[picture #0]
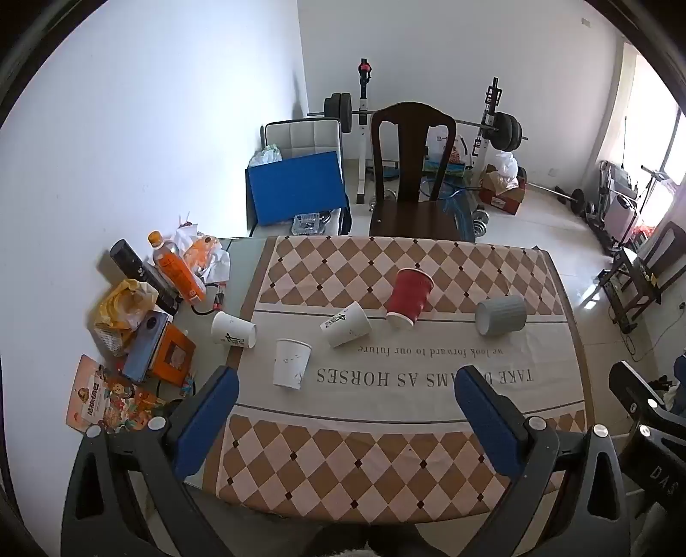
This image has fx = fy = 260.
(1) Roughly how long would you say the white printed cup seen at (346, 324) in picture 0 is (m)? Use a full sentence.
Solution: The longest visible dimension of the white printed cup seen at (346, 324) in picture 0 is 0.094 m.
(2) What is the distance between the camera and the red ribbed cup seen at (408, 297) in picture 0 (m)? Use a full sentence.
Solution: The red ribbed cup seen at (408, 297) in picture 0 has a depth from the camera of 0.537 m.
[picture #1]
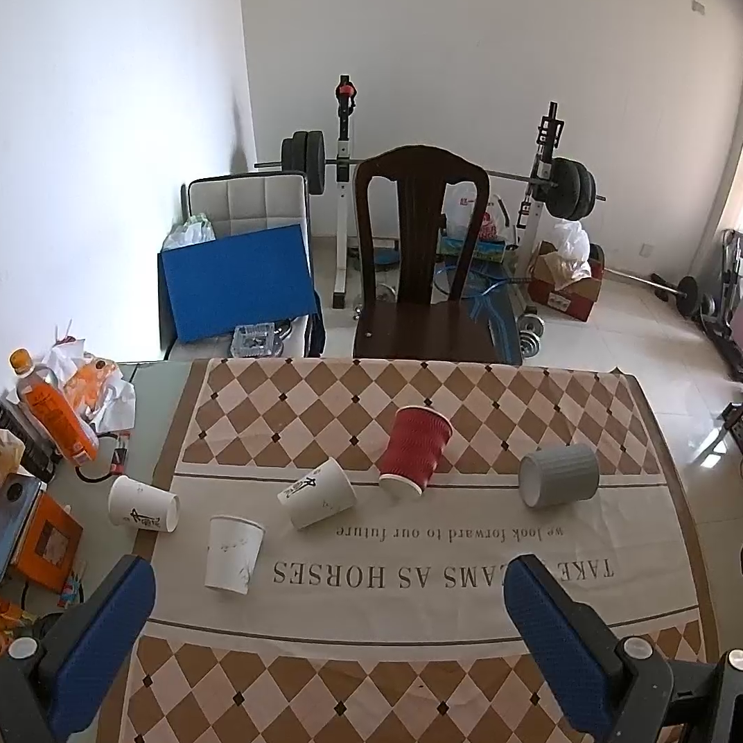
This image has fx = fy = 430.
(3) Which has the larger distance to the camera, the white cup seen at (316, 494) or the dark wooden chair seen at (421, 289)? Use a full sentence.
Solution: In terms of distance to the camera, between the white cup seen at (316, 494) and the dark wooden chair seen at (421, 289) the larger belongs to the dark wooden chair.
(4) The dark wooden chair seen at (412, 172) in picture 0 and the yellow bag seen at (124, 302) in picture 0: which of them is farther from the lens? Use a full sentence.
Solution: Given the dark wooden chair seen at (412, 172) in picture 0 and the yellow bag seen at (124, 302) in picture 0, the farther one from the lens is the dark wooden chair.
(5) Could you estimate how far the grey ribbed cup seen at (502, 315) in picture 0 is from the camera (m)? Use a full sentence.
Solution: The range from the camera to the grey ribbed cup seen at (502, 315) in picture 0 is 0.488 m.
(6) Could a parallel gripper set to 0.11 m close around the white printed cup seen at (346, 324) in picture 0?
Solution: Yes
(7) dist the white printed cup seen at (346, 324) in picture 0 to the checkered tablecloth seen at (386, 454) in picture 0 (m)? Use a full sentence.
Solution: A string stretched from the white printed cup seen at (346, 324) in picture 0 to the checkered tablecloth seen at (386, 454) in picture 0 would measure 0.270 m.
